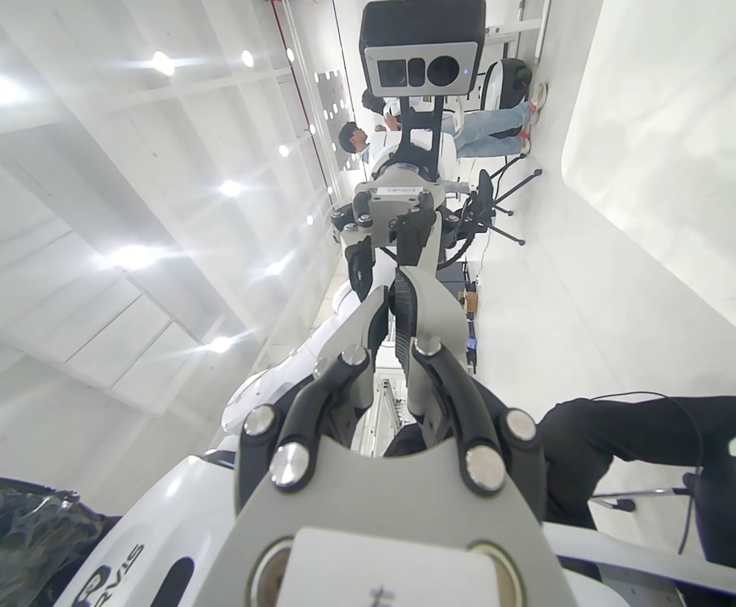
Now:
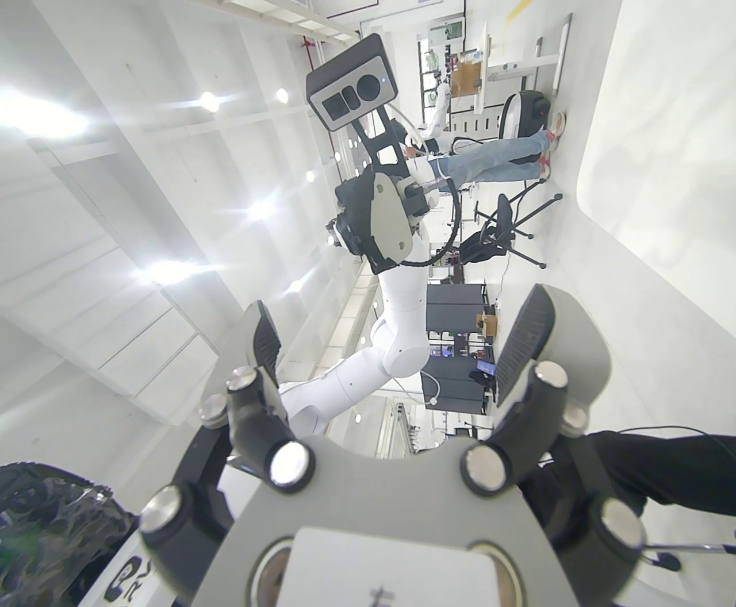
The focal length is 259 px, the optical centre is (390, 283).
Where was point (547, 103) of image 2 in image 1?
[529, 72]
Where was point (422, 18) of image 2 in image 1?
out of view
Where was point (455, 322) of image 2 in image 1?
hidden
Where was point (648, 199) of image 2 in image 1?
[637, 172]
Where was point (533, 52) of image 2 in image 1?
[516, 15]
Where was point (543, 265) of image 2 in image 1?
[522, 242]
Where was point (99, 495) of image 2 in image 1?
[63, 502]
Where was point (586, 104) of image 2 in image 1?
[568, 74]
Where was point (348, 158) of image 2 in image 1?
[324, 131]
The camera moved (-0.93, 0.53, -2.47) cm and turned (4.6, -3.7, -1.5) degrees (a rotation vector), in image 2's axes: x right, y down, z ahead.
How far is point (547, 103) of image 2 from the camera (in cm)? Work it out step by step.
Same point in image 1: (529, 72)
Lens distortion: small
Without the rotation = (529, 72) rotated by (-4.6, 3.7, 1.5) degrees = (547, 101)
Disparity in y = 101 - 103 = -2 px, too small to triangulate
Estimated depth ~ 217.8 cm
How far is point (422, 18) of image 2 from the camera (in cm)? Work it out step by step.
Same point in image 1: out of view, so can't triangulate
Estimated depth ~ 503.9 cm
